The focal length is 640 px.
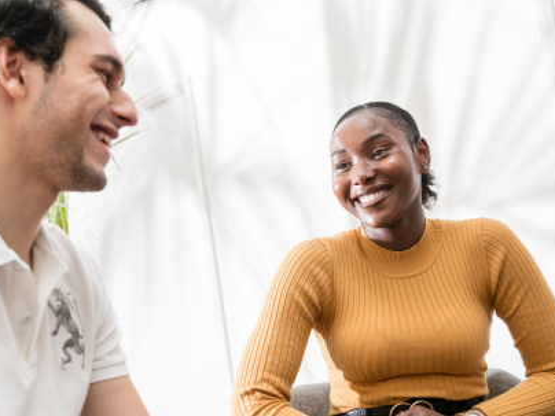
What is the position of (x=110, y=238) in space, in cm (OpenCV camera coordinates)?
(-82, 15, 312)

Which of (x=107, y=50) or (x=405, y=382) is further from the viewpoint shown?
(x=405, y=382)

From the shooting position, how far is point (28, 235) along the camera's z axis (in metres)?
0.93

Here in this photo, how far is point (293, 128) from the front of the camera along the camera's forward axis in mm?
2397

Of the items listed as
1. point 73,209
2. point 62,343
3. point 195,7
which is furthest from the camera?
point 73,209

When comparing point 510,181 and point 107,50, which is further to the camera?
point 510,181

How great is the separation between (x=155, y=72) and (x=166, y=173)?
48 centimetres

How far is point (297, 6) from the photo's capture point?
2.40 m

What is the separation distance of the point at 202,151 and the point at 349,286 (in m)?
1.31

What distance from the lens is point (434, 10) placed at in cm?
203

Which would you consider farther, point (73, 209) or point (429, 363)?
point (73, 209)

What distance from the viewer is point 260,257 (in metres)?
2.50

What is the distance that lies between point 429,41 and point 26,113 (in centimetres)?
146

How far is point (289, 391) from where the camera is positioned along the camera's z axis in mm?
1495

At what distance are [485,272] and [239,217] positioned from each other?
118 cm

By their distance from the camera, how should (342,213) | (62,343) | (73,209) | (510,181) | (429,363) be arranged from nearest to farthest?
(62,343)
(429,363)
(510,181)
(342,213)
(73,209)

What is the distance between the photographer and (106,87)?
99 centimetres

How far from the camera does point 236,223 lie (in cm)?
258

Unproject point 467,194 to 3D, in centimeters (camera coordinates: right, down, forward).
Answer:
(57, -4, 198)

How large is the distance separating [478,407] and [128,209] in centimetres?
200

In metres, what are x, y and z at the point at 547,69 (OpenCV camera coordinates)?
(0.74, -0.38, 1.83)

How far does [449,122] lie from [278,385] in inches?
39.5

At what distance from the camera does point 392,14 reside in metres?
2.12
